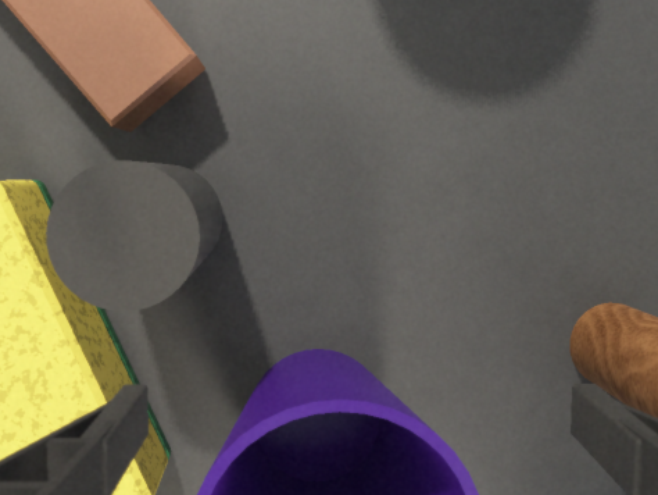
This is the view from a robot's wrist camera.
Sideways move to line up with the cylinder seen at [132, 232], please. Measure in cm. left by 5.6
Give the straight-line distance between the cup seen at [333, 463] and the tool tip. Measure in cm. 11.0
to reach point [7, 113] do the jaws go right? No
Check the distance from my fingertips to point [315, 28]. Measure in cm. 14.3
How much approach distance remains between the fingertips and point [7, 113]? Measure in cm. 9.5
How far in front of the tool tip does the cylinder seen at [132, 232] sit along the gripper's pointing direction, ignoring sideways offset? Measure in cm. 2.9
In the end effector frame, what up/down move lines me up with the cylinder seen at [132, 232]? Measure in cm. up by 3.5
